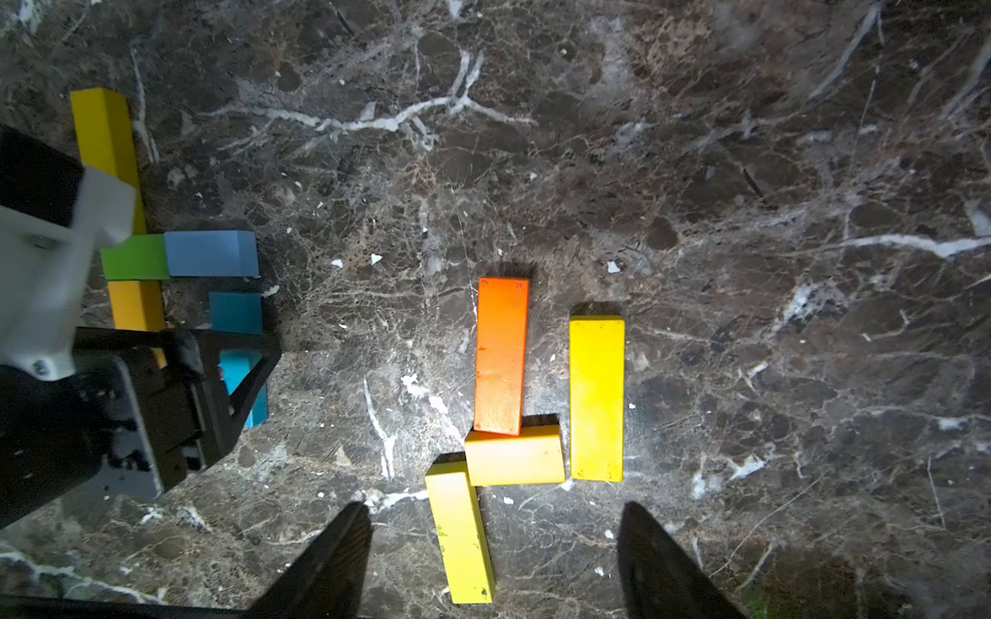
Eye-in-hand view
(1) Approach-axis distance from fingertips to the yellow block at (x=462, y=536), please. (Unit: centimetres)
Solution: 8.2 centimetres ahead.
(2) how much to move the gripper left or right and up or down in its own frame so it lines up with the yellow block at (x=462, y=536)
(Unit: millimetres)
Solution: It's 20 millimetres left and 136 millimetres down in the gripper's frame.
